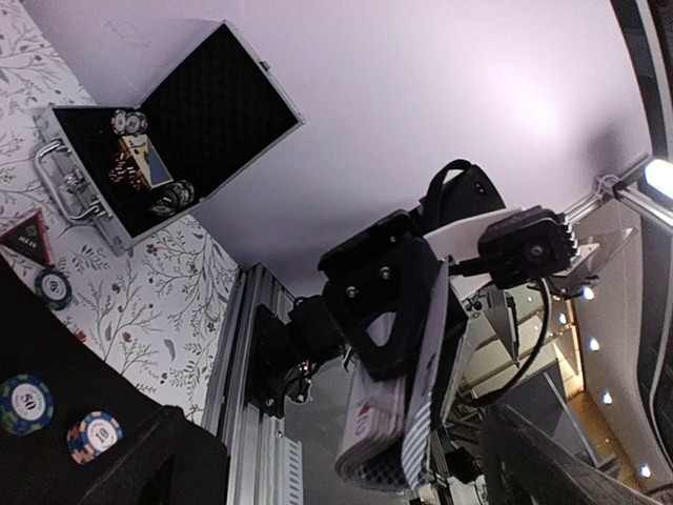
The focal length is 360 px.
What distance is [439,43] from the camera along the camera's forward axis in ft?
1.663

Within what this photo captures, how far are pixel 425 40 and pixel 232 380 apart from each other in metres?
0.583

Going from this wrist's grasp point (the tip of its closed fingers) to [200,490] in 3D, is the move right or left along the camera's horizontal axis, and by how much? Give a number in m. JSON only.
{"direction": "left", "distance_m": 0.128}

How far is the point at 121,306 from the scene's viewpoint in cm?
33.1

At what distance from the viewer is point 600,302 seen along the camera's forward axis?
11.556 feet

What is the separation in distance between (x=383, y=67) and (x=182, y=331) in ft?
1.600

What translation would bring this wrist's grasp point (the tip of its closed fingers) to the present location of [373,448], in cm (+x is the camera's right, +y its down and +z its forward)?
(1.4, 1.7, 1.7)

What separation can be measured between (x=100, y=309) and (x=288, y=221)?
0.395 meters

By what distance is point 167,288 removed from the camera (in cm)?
41.6

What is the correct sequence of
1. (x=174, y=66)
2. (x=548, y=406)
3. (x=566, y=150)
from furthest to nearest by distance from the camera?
(x=548, y=406) → (x=566, y=150) → (x=174, y=66)

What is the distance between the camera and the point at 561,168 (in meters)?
0.630

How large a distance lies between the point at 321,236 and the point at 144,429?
602 millimetres

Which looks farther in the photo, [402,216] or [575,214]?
[575,214]

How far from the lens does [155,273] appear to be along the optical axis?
409 mm

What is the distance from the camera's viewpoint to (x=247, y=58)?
1.500 feet

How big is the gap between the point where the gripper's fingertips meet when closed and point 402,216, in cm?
13.7

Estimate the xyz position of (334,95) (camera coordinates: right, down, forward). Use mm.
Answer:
(3, -247, 544)

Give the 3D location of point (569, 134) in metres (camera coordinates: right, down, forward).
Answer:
(0.478, -0.230, 0.593)

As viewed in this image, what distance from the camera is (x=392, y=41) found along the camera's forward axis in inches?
19.85

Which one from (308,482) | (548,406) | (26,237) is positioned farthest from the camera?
(548,406)

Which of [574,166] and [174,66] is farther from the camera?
[574,166]

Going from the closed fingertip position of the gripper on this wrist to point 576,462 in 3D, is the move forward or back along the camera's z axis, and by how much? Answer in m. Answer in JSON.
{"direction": "back", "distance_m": 0.038}

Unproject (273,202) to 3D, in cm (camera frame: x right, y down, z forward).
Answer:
(-10.5, -8.1, 62.8)

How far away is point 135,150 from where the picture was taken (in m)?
0.448

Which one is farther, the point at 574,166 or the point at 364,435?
the point at 574,166

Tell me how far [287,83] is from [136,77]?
26.3 cm

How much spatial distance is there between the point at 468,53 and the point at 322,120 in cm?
27.8
